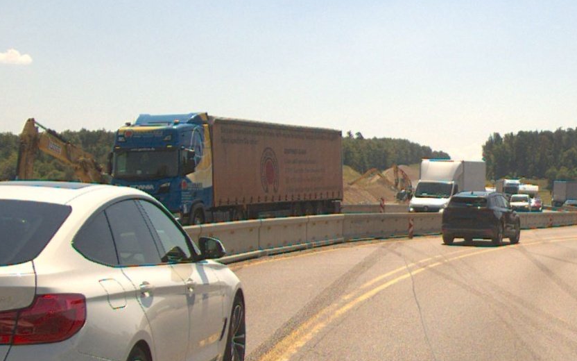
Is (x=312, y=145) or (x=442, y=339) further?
(x=312, y=145)

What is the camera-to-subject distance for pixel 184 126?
37033 mm

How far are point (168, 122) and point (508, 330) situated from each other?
2664 cm

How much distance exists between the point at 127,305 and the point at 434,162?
48.4 m

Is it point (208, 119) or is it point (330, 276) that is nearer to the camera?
point (330, 276)

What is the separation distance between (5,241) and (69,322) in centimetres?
43

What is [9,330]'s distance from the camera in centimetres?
449

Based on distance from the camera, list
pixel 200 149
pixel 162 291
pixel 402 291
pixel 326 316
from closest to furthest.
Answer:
1. pixel 162 291
2. pixel 326 316
3. pixel 402 291
4. pixel 200 149

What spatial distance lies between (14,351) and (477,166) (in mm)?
51128

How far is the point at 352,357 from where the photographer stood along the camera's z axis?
10458 mm

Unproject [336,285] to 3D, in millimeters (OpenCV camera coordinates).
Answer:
(795, 1640, 18439)

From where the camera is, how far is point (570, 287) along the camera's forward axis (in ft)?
61.5

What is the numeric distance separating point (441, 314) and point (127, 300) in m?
8.85

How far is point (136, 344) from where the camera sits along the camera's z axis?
19.1 feet

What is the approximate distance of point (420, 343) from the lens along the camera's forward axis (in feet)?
37.4

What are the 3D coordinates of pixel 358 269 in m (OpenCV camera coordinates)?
(1.37, 1.67, 22.09)

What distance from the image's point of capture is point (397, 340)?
38.7 feet

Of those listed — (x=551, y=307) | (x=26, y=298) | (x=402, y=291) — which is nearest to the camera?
(x=26, y=298)

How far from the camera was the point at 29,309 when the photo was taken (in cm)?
477

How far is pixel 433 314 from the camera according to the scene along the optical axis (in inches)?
556

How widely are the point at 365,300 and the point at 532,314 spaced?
8.83 feet

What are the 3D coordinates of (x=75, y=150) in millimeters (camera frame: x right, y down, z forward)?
(-10032, -1323, 55373)

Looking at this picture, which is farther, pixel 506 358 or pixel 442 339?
pixel 442 339
